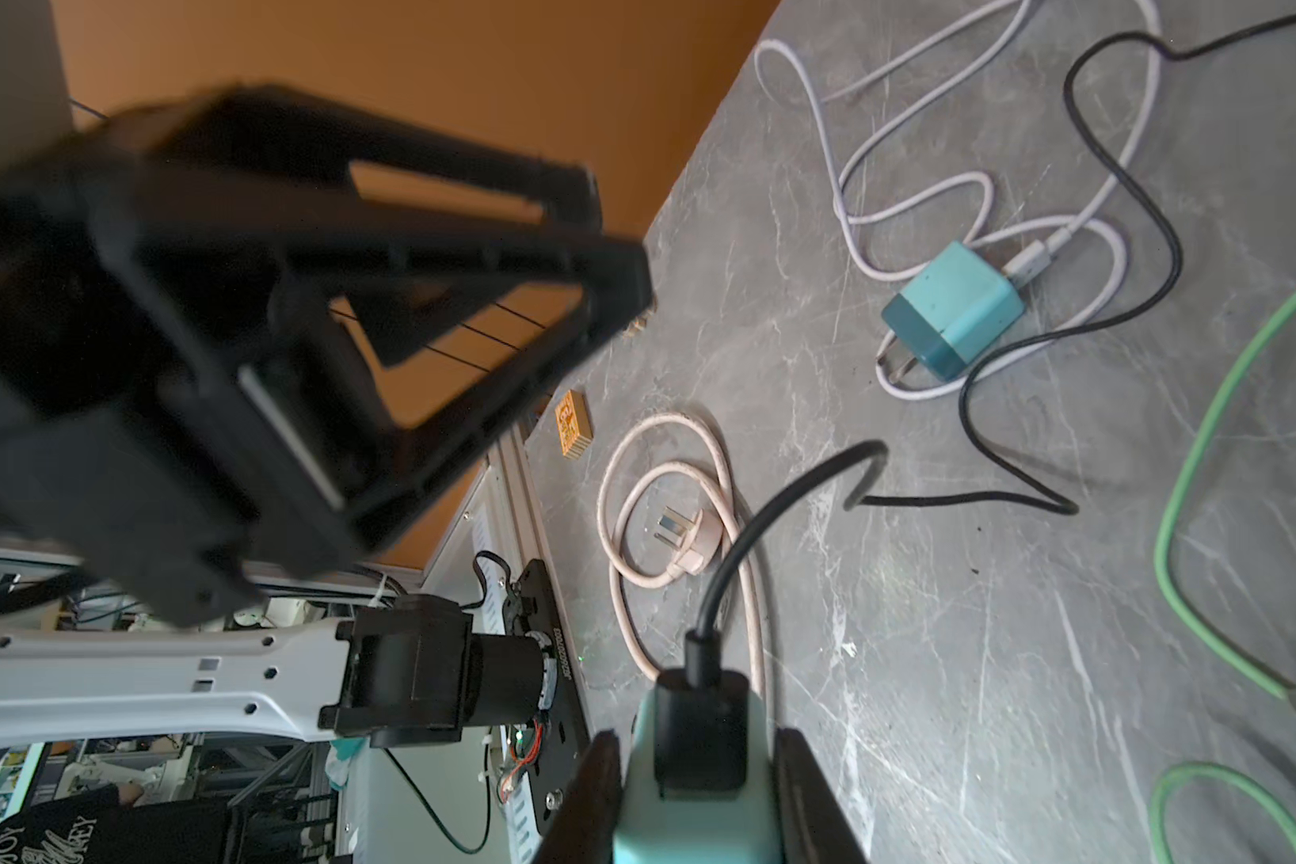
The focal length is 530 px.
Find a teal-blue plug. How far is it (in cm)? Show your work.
Position in the image: (958, 304)
Edges: (918, 275), (990, 346)
Apparent span = sqrt((990 - 918)^2 + (346 - 275)^2) = 101 px
Actual span ≈ 4.4 cm
Depth = focal length * actual span / apparent span = 530 * 4.4 / 101 = 23.1 cm
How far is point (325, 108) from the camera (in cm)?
12.0
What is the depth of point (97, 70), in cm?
36.8
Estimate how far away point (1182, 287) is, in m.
0.196
